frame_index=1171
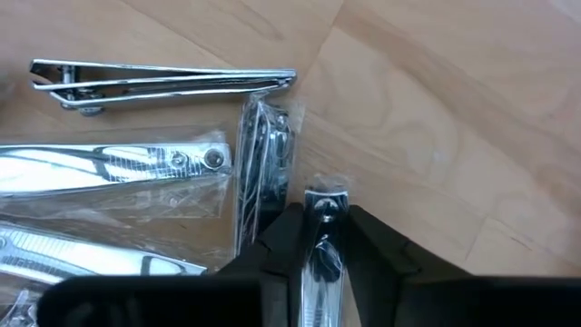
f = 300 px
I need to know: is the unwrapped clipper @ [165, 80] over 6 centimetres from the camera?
yes
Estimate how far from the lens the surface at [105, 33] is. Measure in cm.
The camera depth at the surface at [105, 33] is 8.8 centimetres.
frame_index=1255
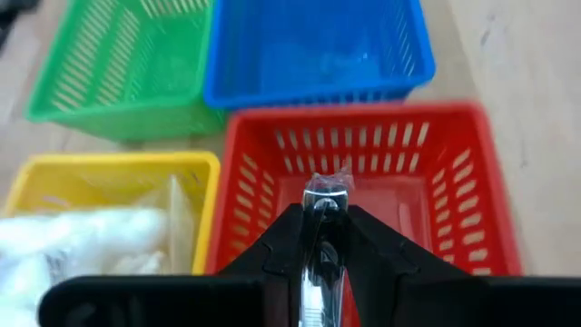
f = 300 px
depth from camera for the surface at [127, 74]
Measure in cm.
The camera's distance to the surface at [127, 74] comes out to 23.7 centimetres.
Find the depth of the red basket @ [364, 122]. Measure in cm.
As far as I can tell, the red basket @ [364, 122] is 13.3 centimetres from the camera.
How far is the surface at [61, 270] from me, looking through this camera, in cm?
From the viewpoint of this photo, the surface at [61, 270] is 10.5 centimetres away.
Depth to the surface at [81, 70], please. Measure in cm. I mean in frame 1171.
In camera coordinates, the surface at [81, 70] has a depth of 8.6 centimetres.
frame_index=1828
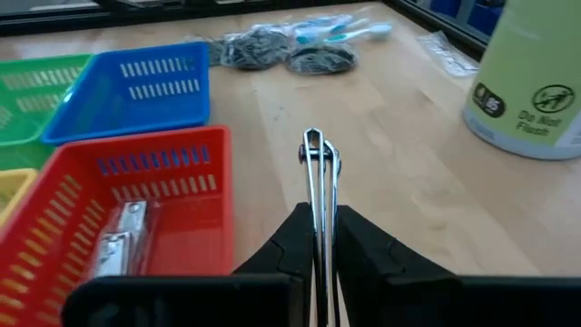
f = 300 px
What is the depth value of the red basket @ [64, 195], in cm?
From where the picture was taken, the red basket @ [64, 195] is about 18.0 centimetres away.
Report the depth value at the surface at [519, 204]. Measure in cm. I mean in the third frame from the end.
The surface at [519, 204] is at a depth of 10.6 centimetres.
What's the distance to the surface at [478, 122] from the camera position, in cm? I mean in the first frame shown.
Seen from the camera, the surface at [478, 122] lies at a depth of 10.0 centimetres.
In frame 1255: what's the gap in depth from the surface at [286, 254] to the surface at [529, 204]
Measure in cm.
Depth-wise, the surface at [529, 204] exceeds the surface at [286, 254] by 8.8 centimetres.
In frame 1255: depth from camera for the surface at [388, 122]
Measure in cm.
In camera coordinates, the surface at [388, 122] has a depth of 13.2 centimetres.
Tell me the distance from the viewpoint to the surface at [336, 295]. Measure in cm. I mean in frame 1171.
From where the picture was taken, the surface at [336, 295] is about 9.4 centimetres away.
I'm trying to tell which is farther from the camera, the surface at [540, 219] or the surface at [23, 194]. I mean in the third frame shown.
Comparing the surface at [540, 219] with the surface at [23, 194], the object at greater depth is the surface at [540, 219].
